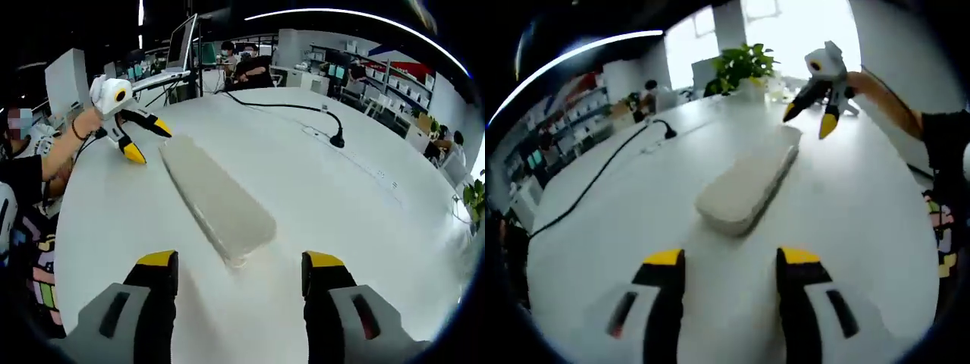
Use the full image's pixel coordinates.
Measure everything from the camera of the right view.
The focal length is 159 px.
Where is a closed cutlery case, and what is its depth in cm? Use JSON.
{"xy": [750, 182], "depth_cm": 16.0}
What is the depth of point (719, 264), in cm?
12.1
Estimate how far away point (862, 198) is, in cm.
15.2
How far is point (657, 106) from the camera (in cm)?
204.4
